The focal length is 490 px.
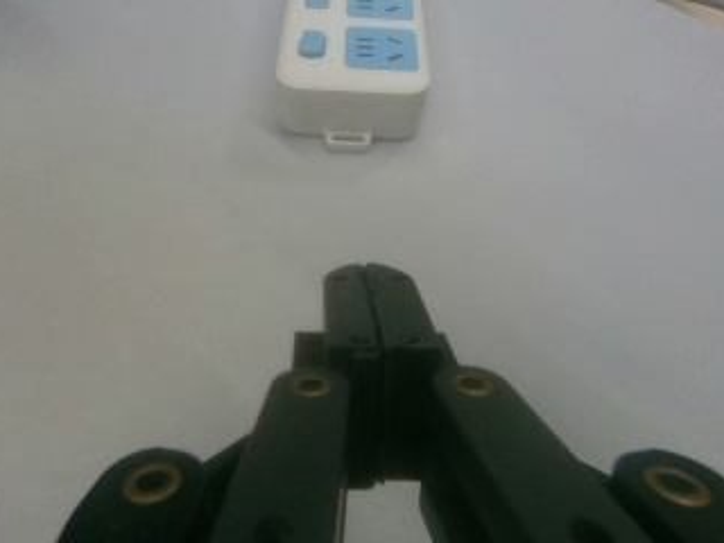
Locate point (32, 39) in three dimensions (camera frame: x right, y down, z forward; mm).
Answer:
(-185, -131, 260)

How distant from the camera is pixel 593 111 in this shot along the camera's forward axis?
0.271 m

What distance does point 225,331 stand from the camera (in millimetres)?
179

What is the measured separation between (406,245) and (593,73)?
0.172 metres

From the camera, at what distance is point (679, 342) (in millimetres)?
200

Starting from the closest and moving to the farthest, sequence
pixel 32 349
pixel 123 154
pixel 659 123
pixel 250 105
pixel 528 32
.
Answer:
pixel 32 349 → pixel 123 154 → pixel 250 105 → pixel 659 123 → pixel 528 32

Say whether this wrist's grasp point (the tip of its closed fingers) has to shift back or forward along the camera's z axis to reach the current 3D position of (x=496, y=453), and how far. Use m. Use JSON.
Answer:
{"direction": "back", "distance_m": 0.053}

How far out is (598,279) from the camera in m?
0.212

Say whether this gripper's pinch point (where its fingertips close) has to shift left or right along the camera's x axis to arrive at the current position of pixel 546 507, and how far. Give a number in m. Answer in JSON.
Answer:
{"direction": "right", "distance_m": 0.020}

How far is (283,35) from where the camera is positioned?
239mm

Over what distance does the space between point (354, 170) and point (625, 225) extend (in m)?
0.124

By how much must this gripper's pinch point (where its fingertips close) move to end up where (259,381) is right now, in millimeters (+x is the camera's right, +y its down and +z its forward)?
(-36, 30, 58)

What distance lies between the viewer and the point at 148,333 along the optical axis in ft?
0.574

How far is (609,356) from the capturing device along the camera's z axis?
0.193 metres

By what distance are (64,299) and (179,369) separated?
5.5 cm

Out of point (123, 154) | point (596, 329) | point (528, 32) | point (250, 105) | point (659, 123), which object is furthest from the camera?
point (528, 32)

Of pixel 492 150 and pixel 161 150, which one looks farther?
pixel 492 150

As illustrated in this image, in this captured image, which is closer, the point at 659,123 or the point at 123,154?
the point at 123,154

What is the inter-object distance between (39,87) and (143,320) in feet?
0.508

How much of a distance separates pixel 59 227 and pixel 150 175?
0.146ft

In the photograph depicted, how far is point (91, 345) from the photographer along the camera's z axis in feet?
0.559

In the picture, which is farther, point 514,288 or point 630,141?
point 630,141

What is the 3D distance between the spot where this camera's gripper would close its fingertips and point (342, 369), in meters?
0.033

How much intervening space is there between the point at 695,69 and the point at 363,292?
0.303 metres

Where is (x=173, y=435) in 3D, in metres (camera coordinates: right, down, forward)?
(-0.063, 0.055, 0.158)

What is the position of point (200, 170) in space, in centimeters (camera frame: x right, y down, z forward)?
(-7.5, -4.6, 22.0)

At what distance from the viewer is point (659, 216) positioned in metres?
0.235
